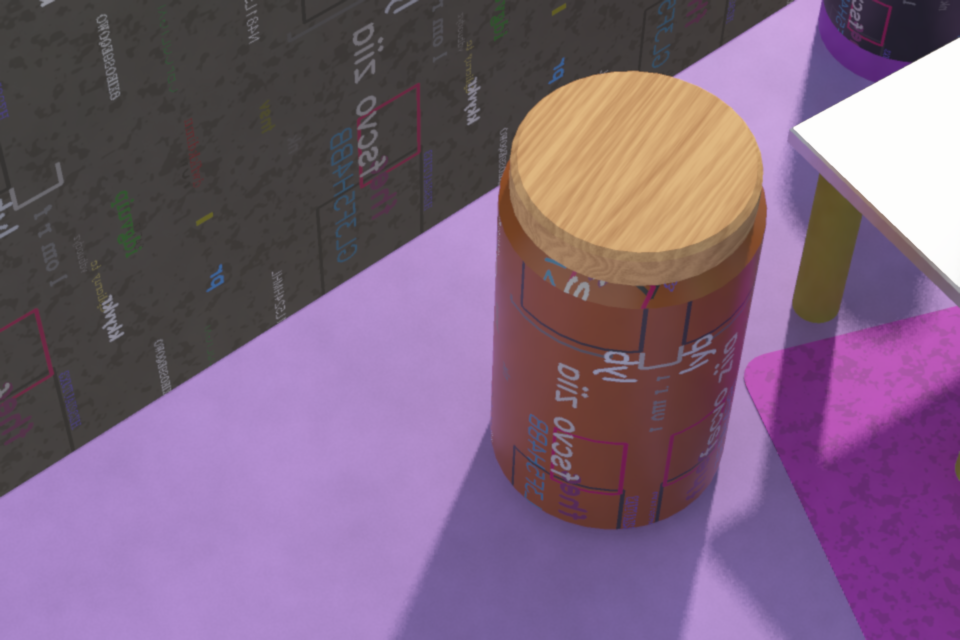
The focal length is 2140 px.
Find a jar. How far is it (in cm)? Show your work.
Location: (622, 296)
Endpoints: (495, 296), (750, 305)
Size in the image = √((750 − 495)² + (305 − 296)²) = 255 px
Physical size ≈ 8.0 cm
Distance = focal length × physical size / size in the image = 2140 × 8.0 / 255 = 67.1 cm
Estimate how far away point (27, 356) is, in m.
1.026
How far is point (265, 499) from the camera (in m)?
0.742
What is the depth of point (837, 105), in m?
0.722
